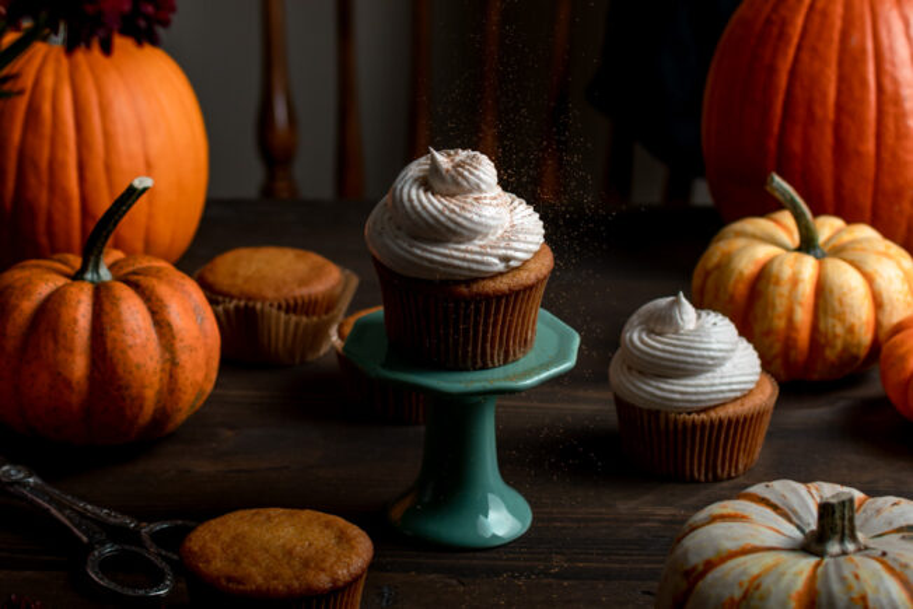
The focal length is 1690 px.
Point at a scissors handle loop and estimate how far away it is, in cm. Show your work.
Pixel: (128, 555)
Edge pixels: (86, 559), (174, 581)
Size in pixels = √((174 − 86)² + (581 − 559)²) = 91 px
Physical size ≈ 3.4 cm
Depth = focal length × physical size ÷ size in pixels = 1690 × 3.4 ÷ 91 = 63.1 cm
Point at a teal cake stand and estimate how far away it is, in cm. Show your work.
Pixel: (462, 436)
Edge pixels: (460, 545), (465, 371)
Size in pixels = √((465 − 460)² + (545 − 371)²) = 174 px
Physical size ≈ 6.8 cm
Depth = focal length × physical size ÷ size in pixels = 1690 × 6.8 ÷ 174 = 66.0 cm
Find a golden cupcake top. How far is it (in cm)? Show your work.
Pixel: (277, 553)
Edge pixels: (181, 553), (373, 553)
Size in pixels = 373 − 181 = 192 px
Physical size ≈ 6.8 cm
Depth = focal length × physical size ÷ size in pixels = 1690 × 6.8 ÷ 192 = 59.9 cm
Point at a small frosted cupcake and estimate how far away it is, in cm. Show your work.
Pixel: (458, 262)
Edge pixels: (433, 150), (481, 366)
Size in pixels = √((481 − 433)² + (366 − 150)²) = 221 px
Physical size ≈ 8.2 cm
Depth = focal length × physical size ÷ size in pixels = 1690 × 8.2 ÷ 221 = 62.7 cm
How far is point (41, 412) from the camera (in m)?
0.702
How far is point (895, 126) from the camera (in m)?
0.872
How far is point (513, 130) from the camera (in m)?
0.626
